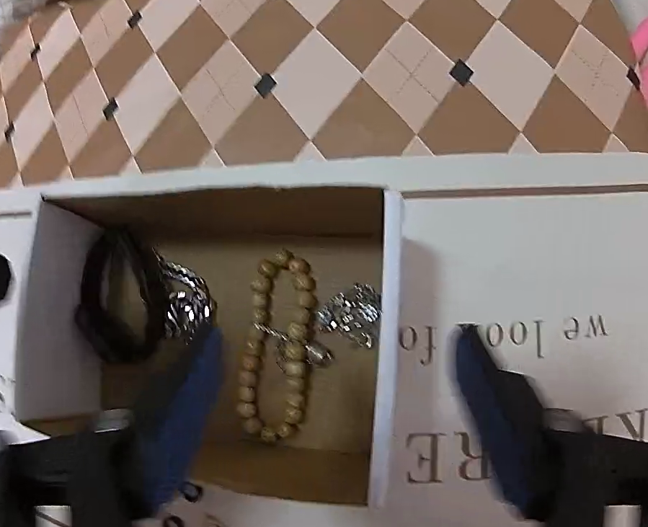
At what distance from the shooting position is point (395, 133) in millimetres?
243

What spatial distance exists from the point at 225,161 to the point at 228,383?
13.0 cm

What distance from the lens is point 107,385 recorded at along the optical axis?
0.816ft

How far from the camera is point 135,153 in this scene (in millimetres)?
274

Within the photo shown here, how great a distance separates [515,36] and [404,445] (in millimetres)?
253

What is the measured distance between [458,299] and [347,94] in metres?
0.14

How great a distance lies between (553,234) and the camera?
0.22 metres

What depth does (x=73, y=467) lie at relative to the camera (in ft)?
0.22

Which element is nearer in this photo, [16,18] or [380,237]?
[380,237]

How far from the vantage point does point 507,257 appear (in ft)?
0.72

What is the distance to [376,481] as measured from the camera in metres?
0.15

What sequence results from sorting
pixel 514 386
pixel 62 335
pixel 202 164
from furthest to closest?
pixel 202 164 > pixel 62 335 > pixel 514 386

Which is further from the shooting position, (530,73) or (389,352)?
(530,73)

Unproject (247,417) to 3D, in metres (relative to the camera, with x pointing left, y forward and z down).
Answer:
(0.041, 0.225, 0.082)

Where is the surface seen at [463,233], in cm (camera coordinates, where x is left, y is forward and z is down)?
(-7.4, 22.7, -1.5)

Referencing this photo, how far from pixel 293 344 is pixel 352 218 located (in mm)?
70

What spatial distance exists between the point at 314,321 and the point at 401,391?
58mm

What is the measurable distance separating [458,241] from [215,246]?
0.441 feet

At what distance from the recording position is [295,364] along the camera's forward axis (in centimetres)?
21.9

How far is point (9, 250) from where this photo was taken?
0.28 m

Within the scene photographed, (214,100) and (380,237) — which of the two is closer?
(380,237)

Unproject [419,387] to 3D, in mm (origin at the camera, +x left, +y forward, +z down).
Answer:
(-48, 219, 64)

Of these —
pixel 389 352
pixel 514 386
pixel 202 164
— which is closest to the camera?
pixel 514 386
